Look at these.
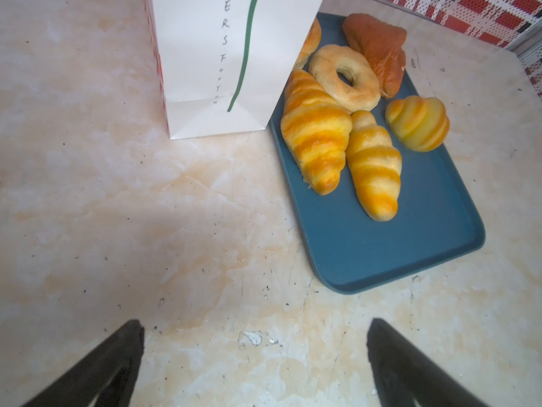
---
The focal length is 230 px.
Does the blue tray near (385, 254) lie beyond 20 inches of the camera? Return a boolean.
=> False
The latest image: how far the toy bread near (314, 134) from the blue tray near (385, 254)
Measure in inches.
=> Looks like 6.0 inches.
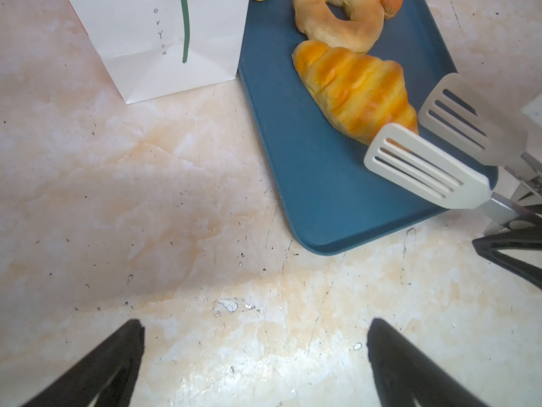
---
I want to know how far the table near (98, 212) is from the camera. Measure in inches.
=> The depth is 7.3 inches.
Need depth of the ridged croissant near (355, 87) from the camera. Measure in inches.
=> About 8.6 inches from the camera.
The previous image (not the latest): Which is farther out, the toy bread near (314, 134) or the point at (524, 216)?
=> The point at (524, 216) is deeper.
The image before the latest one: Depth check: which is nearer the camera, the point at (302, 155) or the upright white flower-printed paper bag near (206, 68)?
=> The upright white flower-printed paper bag near (206, 68).
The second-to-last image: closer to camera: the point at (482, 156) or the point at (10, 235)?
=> The point at (10, 235) is the nearer one.
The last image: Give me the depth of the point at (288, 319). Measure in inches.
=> About 8.3 inches from the camera.
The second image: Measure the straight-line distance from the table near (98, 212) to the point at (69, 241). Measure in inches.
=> About 1.1 inches, straight-line.
